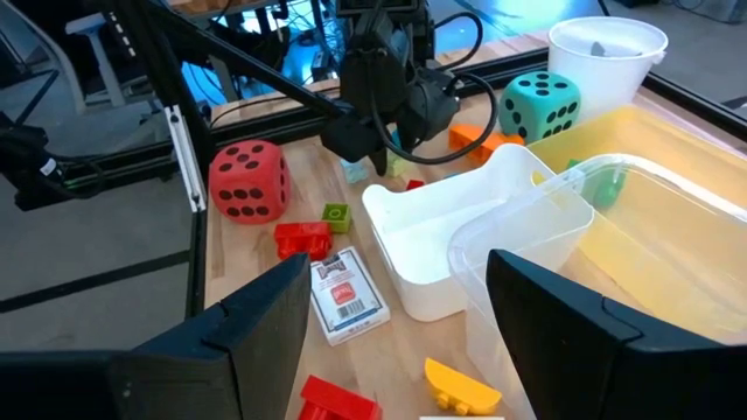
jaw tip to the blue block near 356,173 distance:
17 inches.
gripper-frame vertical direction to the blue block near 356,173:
Down.
